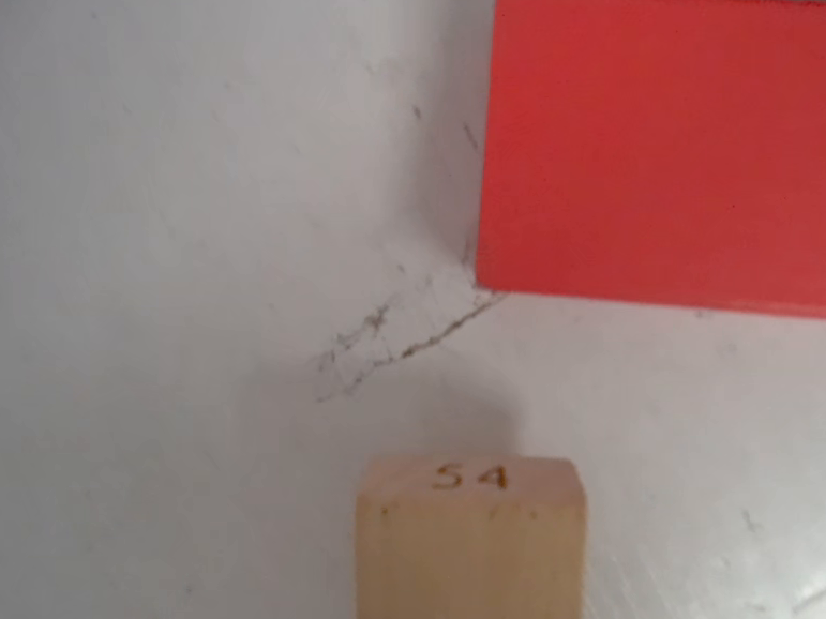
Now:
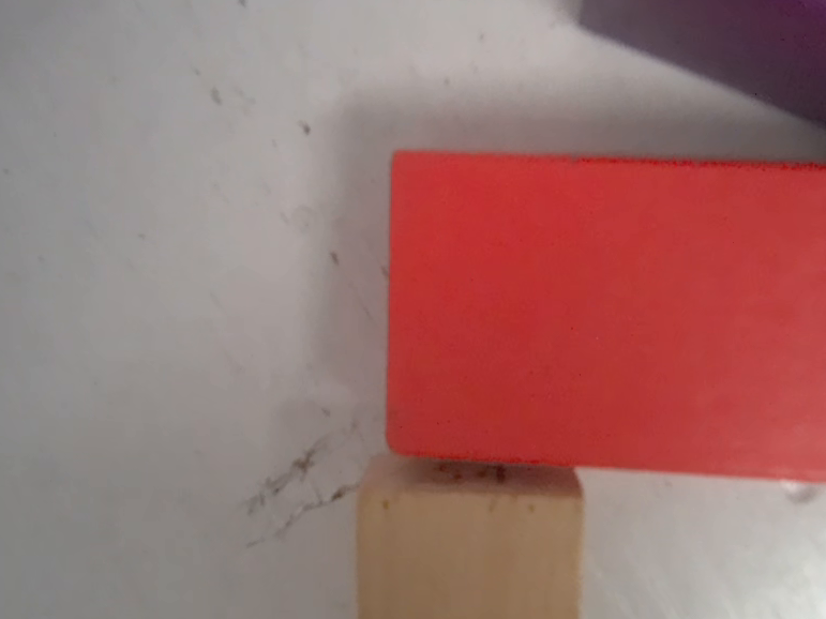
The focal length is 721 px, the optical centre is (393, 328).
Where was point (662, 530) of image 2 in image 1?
[724, 393]
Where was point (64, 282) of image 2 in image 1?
[143, 131]
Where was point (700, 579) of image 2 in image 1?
[758, 443]
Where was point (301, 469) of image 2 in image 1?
[371, 326]
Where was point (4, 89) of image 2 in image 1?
out of view
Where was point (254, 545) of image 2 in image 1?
[319, 402]
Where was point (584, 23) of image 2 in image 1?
out of view
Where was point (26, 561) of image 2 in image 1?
[89, 414]
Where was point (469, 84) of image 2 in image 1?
out of view
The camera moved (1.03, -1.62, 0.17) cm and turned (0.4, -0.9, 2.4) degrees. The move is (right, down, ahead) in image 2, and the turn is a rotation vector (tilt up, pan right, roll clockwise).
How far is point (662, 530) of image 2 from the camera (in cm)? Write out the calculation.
Match in image 1: (724, 393)
Lens distortion: small, but non-square pixels can throw off triangulation
Depth by eye ≈ 8.6 cm
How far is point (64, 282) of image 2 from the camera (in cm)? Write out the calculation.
Match in image 1: (143, 131)
Lens distortion: small, but non-square pixels can throw off triangulation
Depth by eye ≈ 9.1 cm
